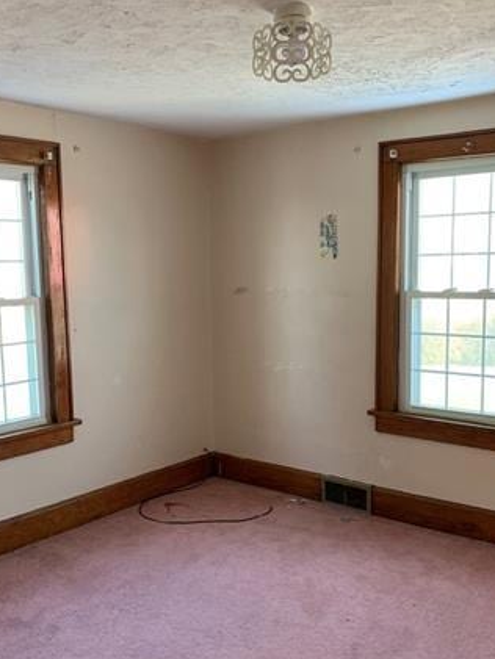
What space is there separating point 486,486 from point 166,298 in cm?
225

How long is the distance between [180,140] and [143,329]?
50.0 inches

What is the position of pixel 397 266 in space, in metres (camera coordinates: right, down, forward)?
(0.84, -0.35, 3.99)

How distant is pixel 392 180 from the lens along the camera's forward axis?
3.97 m

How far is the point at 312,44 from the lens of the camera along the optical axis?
2.33 m

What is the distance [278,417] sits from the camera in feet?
15.0

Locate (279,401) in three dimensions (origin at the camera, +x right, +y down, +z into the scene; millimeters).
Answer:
(210, 477, 4566)

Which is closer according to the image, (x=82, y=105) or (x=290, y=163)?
(x=82, y=105)

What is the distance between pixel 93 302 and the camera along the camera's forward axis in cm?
407

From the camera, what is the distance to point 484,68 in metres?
3.09

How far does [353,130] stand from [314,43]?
1.83m

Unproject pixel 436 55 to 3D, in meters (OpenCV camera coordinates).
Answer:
(0.75, -1.10, 2.89)

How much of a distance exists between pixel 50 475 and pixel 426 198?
8.57 feet

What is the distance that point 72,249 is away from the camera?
392 cm

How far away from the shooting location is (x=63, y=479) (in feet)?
12.8

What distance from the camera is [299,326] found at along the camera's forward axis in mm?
4429

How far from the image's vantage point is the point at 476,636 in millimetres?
2776

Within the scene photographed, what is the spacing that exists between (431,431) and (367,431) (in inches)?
16.5

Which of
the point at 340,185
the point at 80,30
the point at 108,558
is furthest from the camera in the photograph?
the point at 340,185

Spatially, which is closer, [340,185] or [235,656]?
[235,656]

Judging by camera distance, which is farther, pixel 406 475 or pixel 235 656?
pixel 406 475

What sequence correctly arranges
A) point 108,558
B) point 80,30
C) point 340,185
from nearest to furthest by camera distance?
point 80,30 → point 108,558 → point 340,185

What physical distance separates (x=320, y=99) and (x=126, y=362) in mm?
1900
